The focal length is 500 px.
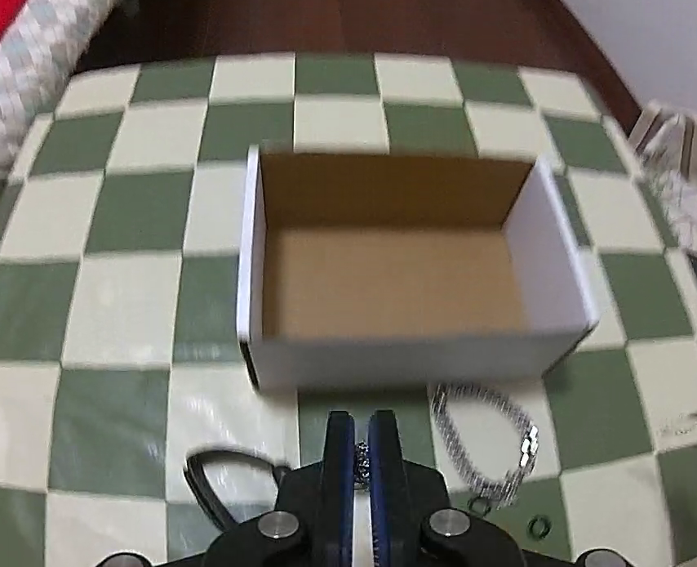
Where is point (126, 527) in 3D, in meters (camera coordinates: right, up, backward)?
(-0.119, -0.129, -0.226)

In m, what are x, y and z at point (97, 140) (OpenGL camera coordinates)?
(-0.207, 0.118, -0.365)

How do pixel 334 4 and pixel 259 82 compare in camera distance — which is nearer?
pixel 259 82

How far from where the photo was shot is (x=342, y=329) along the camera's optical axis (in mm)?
296

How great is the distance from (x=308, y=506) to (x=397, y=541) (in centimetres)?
1.9

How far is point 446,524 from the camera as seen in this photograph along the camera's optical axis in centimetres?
7.7

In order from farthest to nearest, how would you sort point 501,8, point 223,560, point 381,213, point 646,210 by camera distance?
1. point 501,8
2. point 646,210
3. point 381,213
4. point 223,560

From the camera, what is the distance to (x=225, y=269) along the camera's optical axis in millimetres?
313

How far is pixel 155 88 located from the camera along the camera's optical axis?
40.3 centimetres

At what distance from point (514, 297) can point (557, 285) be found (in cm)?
4.9

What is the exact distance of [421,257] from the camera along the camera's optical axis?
12.87 inches

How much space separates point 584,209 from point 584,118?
0.126 m

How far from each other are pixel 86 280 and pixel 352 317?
6.98 inches

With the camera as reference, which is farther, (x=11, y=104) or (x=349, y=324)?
(x=11, y=104)

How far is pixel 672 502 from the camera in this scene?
0.819ft

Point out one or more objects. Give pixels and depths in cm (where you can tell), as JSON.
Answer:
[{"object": "open box", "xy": [410, 344], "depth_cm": 23.0}, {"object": "checkered table", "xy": [125, 311], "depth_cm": 29.1}, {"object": "silver bracelet", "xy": [484, 442]}]

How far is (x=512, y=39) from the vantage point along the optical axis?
4.243 feet

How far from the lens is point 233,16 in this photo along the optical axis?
1232 mm
